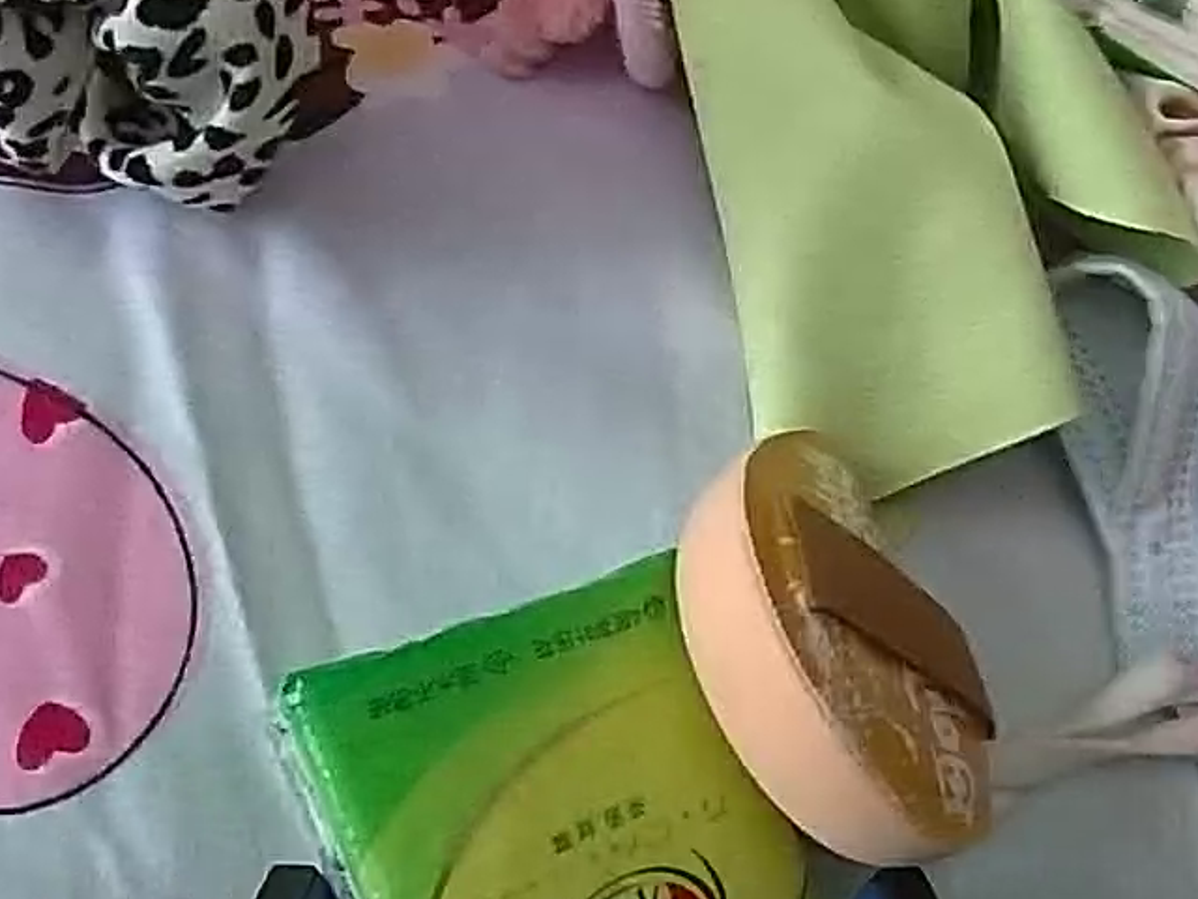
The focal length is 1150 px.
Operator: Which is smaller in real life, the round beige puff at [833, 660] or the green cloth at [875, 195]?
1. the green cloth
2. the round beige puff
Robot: 2. the round beige puff
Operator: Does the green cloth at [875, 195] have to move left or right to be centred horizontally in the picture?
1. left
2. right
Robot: 1. left
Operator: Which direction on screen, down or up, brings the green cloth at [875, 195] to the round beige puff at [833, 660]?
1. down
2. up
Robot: 1. down
